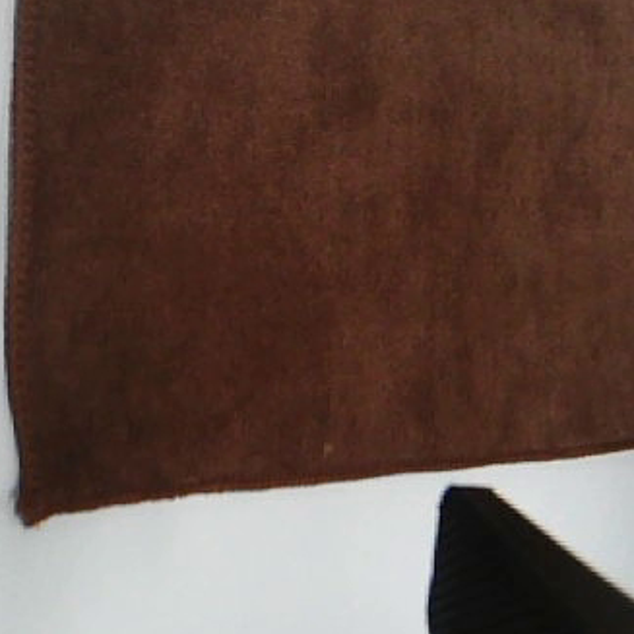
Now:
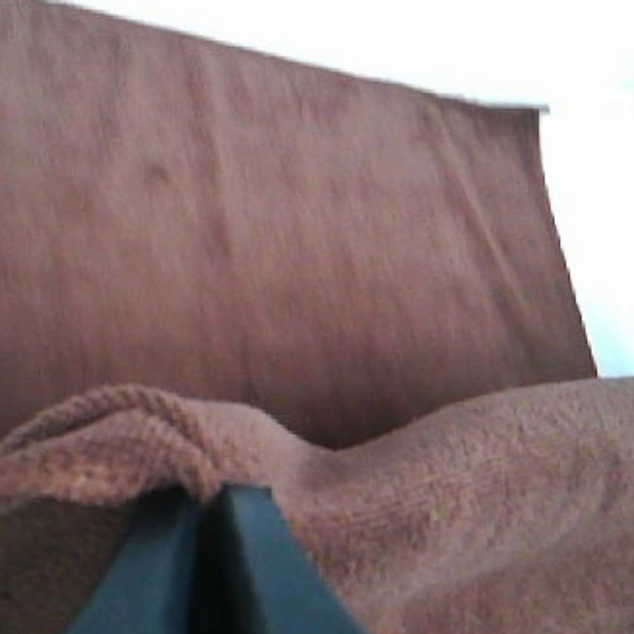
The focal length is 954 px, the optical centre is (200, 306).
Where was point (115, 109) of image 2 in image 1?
out of view
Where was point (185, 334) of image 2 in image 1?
out of view
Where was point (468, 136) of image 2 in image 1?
out of view
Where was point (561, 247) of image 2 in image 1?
out of view
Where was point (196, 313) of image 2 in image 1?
out of view
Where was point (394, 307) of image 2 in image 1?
out of view
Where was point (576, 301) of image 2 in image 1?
out of view
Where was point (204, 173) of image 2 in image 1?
out of view
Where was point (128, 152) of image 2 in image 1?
out of view
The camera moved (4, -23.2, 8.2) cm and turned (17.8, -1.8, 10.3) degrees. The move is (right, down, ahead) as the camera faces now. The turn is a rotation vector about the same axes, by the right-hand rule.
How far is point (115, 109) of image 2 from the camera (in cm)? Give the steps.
In image 1: out of view, so can't triangulate
Depth by eye ≈ 30.7 cm
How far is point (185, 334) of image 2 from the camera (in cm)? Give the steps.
In image 1: out of view, so can't triangulate
Depth by eye ≈ 29.0 cm
